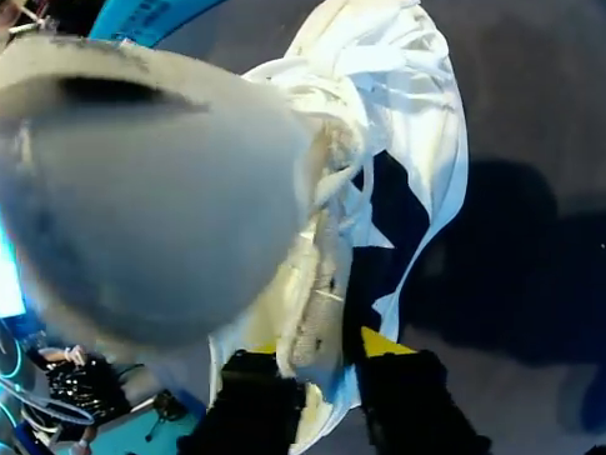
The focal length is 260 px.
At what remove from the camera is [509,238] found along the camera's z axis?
0.117 meters

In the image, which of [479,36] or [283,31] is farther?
[283,31]

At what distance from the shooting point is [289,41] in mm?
189

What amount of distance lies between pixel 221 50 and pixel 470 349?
1.178 ft

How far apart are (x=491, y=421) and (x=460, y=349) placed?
0.078 meters

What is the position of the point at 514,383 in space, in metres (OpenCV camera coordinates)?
(0.138, 0.107, 0.111)

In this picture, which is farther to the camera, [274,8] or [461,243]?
[274,8]

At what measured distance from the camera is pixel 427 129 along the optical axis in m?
0.095

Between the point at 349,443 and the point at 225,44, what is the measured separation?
43.0 centimetres

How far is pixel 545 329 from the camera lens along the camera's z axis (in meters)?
0.101

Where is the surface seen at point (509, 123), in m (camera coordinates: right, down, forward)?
(0.119, -0.063, 0.110)

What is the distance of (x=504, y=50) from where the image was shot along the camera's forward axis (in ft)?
0.336

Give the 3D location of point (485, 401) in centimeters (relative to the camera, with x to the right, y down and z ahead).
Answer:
(12.4, 12.4, 12.1)

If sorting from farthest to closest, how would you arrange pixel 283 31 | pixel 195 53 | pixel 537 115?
1. pixel 195 53
2. pixel 283 31
3. pixel 537 115

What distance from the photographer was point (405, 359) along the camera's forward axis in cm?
7.5

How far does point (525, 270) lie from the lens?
111 mm

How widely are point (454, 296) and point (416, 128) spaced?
0.340 ft

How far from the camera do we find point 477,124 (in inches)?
4.79

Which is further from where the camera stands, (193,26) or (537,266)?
(193,26)

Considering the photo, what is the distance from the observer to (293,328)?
0.262ft

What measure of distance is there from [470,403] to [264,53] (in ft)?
1.101

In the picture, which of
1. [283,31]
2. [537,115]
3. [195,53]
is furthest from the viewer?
[195,53]

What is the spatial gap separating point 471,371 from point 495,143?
14.8 centimetres
